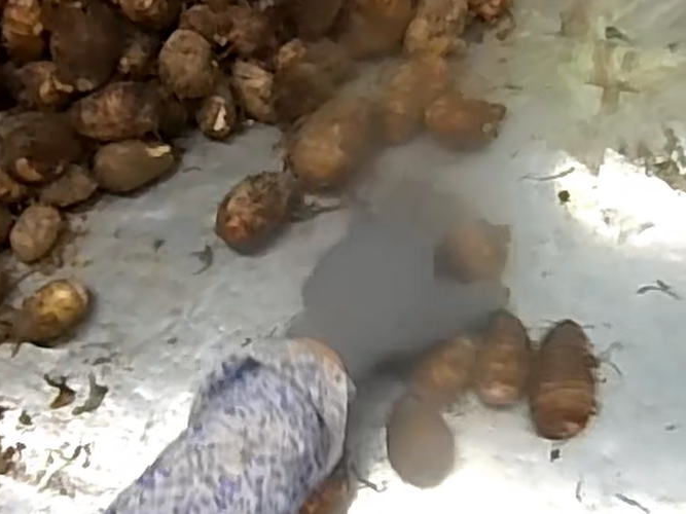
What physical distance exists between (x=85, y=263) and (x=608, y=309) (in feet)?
1.29

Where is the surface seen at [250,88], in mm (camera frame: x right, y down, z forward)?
(-73, -133, 640)

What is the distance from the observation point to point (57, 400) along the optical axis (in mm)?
585

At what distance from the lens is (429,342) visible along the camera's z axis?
53.2 cm

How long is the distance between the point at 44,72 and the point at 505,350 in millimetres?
408

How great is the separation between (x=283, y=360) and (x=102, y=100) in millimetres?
284

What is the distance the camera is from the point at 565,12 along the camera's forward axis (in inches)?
26.67

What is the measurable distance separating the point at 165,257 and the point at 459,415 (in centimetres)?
25.1

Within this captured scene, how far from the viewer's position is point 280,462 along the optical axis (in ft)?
1.38

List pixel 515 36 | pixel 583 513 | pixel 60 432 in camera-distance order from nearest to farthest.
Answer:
pixel 583 513, pixel 60 432, pixel 515 36

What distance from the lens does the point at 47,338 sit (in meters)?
0.59

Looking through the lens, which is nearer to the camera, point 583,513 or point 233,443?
point 233,443

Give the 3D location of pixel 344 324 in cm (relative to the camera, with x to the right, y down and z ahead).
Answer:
(0.1, 4.5, 53.3)

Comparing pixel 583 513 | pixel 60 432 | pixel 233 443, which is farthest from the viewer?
pixel 60 432

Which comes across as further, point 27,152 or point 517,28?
point 517,28

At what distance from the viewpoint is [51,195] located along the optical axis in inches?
24.59

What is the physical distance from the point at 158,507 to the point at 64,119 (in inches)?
13.40

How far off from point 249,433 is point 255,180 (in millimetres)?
235

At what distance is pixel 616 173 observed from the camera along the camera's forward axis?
23.86 inches

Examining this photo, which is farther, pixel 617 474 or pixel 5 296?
pixel 5 296

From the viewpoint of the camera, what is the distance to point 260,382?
17.43 inches

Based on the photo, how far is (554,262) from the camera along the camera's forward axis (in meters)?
0.59

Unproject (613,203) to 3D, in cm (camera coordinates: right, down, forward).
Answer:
(20.4, -4.1, 59.7)
